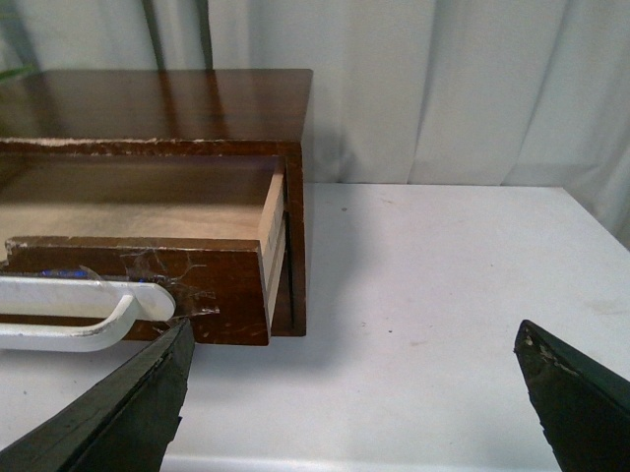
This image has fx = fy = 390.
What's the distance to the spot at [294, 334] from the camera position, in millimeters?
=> 399 millimeters.
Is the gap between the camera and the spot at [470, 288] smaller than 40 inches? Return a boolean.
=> True
